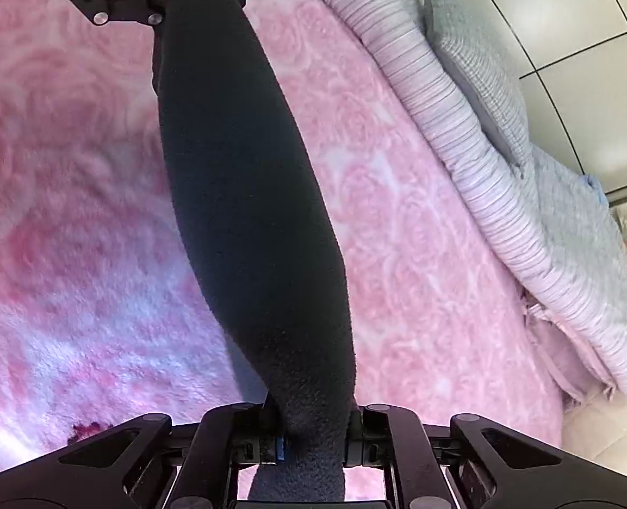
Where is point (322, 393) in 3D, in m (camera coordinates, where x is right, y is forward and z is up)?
(0.002, 0.102, -0.035)

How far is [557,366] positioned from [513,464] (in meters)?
1.10

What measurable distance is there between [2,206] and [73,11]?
236 mm

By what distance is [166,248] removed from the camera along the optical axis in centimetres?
32.2

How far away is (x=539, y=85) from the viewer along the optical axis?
2145 millimetres

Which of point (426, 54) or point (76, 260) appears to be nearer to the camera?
point (76, 260)

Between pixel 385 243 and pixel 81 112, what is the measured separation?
1.375 ft

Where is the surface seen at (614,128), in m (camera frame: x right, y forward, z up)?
(1.976, 2.105, 0.879)

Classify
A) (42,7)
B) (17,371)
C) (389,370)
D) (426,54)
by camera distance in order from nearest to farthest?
1. (17,371)
2. (42,7)
3. (389,370)
4. (426,54)

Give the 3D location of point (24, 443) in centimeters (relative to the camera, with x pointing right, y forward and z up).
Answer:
(-18.7, 19.8, -11.8)

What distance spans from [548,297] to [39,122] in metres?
0.95

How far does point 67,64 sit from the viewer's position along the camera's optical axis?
30.2cm

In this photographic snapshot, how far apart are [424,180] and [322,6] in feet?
1.31

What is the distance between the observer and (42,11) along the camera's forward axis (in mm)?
292

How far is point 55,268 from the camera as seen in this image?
0.820 feet

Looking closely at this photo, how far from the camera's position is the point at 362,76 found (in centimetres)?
71.4

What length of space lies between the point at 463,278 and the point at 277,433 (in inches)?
27.35

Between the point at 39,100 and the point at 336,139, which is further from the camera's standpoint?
the point at 336,139

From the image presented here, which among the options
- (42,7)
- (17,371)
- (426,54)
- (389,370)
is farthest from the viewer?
(426,54)

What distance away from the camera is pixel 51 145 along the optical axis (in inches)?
10.75

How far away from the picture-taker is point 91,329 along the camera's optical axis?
0.25 meters

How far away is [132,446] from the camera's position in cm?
7.2
